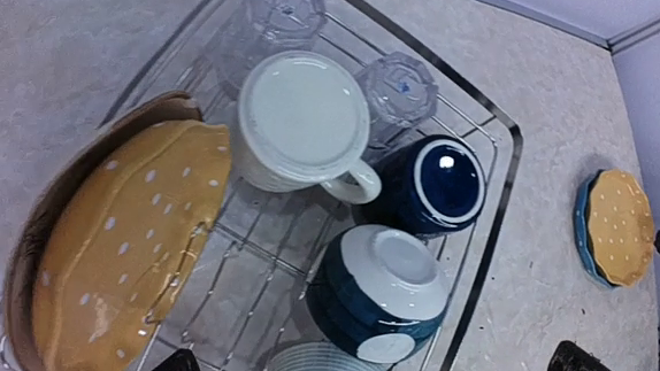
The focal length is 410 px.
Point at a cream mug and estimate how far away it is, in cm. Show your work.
Position in the image: (300, 128)
Edge pixels: (237, 113), (368, 133)
Span in pixels = √((368 - 237)² + (133 - 113)²) = 133 px
Real span ≈ 9.7 cm
Distance = focal length × real span / span in pixels = 410 × 9.7 / 133 = 29.9 cm
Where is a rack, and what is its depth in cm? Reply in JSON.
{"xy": [238, 309], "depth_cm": 33.3}
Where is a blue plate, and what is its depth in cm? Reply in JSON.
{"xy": [581, 202], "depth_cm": 55.5}
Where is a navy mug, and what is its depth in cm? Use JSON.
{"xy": [432, 193], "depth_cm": 31.5}
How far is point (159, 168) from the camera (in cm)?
17.5
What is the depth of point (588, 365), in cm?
7.6
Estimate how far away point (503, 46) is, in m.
0.575
